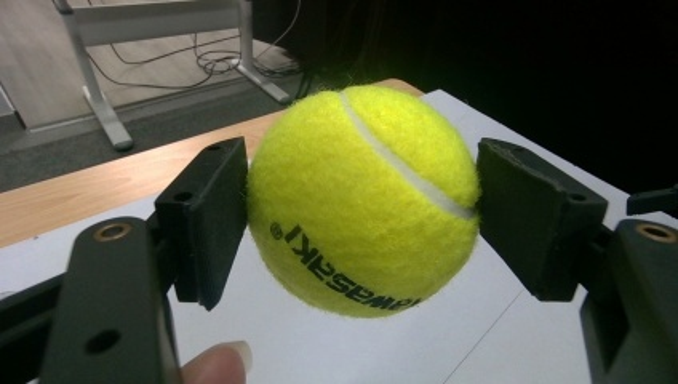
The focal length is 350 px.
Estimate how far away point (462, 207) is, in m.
0.094
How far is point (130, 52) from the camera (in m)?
1.962
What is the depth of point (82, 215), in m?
0.343
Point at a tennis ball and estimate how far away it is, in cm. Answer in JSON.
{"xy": [358, 199], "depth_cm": 8.4}
